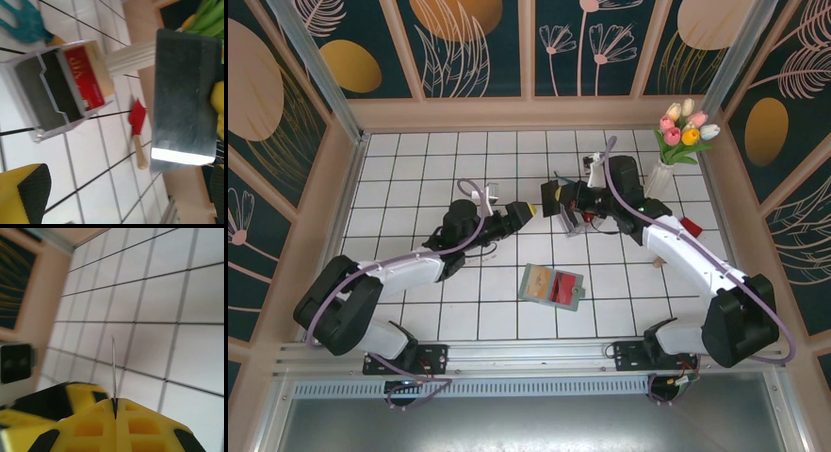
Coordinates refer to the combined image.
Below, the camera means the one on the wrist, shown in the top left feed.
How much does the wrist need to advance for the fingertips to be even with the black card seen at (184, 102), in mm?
49

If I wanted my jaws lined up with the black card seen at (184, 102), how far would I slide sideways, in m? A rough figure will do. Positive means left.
-0.03

